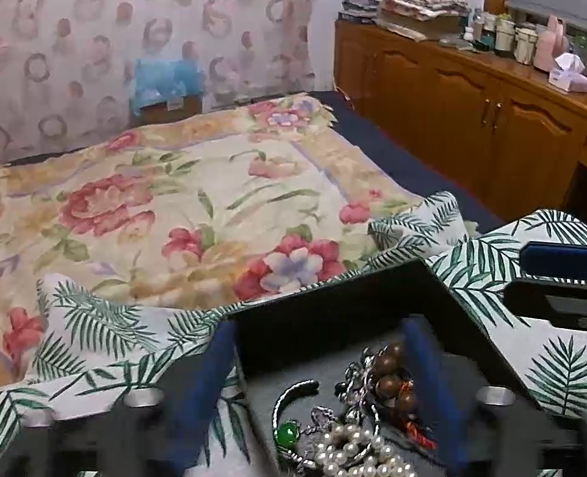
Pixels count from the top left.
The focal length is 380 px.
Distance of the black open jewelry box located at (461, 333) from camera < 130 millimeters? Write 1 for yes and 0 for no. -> 0
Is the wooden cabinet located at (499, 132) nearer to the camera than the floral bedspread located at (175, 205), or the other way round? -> The floral bedspread.
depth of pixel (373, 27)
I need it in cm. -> 170.0 centimeters.
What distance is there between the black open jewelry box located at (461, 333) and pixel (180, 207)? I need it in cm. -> 77.1 centimeters.
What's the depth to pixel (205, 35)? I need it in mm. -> 1683 millimeters.
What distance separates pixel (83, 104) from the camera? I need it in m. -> 1.590 meters.
